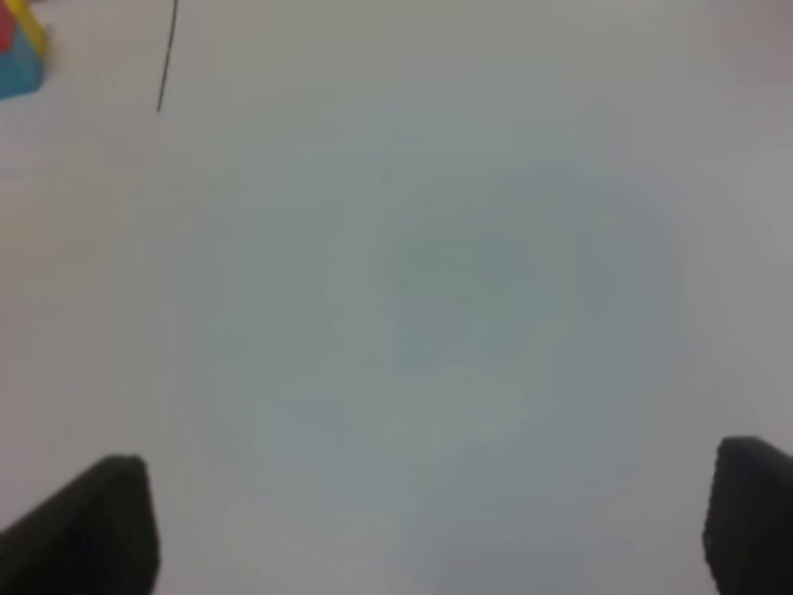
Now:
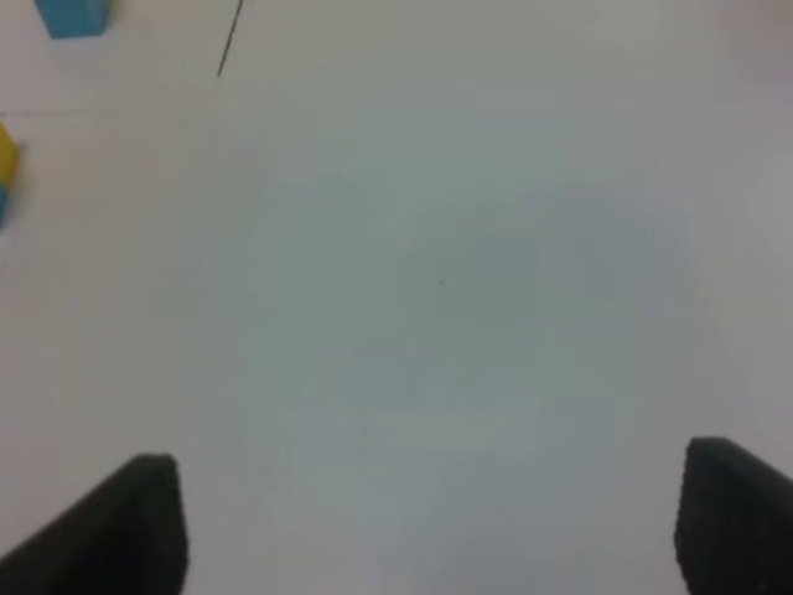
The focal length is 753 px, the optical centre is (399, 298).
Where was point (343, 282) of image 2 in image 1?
[309, 296]
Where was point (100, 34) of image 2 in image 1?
[36, 90]
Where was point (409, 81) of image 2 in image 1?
[348, 86]
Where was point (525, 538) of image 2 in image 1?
[522, 522]
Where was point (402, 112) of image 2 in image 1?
[345, 118]
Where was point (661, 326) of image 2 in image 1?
[628, 290]
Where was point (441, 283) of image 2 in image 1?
[406, 282]
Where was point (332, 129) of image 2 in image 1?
[278, 146]
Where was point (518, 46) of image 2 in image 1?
[451, 34]
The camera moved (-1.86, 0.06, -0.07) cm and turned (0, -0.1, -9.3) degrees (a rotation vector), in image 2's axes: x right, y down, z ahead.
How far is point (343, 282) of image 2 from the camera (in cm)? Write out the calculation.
In image 1: (309, 296)
Lens distortion: small
Without the rotation = (309, 296) rotated by (0, 0.1, 9.3) degrees = (312, 282)
Shift in x = 312 - 343 = -31 px
Pixels from centre = 312 - 399 = -87 px
Depth = (focal length · move right - pixels from centre · move ahead) / shift = (753 · (-1.86) - (-87) · (-0.07)) / (-31) = (-1400.58 - 6.09) / (-31) = -1406.67 / (-31) = 45.4 cm
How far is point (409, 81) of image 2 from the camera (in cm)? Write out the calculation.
In image 1: (348, 86)
Lens distortion: small
Without the rotation = (348, 86) rotated by (0, 0.1, 9.3) degrees = (384, 81)
Shift in x = 384 - 409 = -25 px
Pixels from centre = 384 - 399 = -15 px
Depth = (focal length · move right - pixels from centre · move ahead) / shift = (753 · (-1.86) - (-15) · (-0.07)) / (-25) = (-1400.58 - 1.05) / (-25) = -1401.63 / (-25) = 56.1 cm
